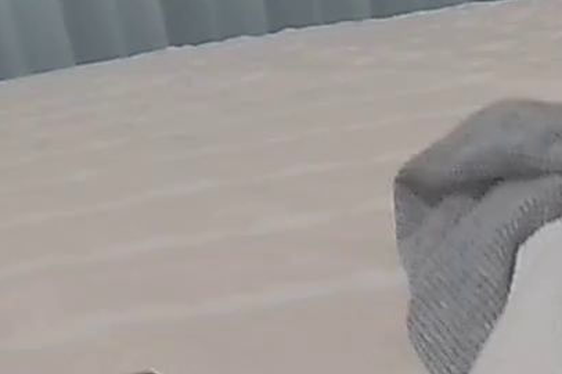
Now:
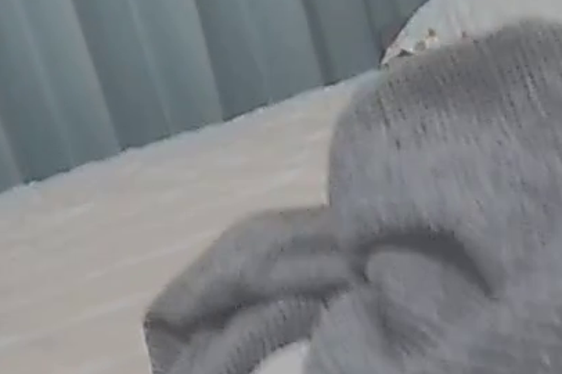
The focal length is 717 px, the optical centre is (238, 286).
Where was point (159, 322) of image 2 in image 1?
[411, 182]
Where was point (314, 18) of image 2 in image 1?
out of view
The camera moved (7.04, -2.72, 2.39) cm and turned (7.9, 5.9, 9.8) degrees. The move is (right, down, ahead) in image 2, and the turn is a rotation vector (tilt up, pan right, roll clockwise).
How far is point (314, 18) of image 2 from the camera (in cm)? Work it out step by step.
Same point in image 1: out of view, so can't triangulate
Depth by eye ≈ 136.7 cm
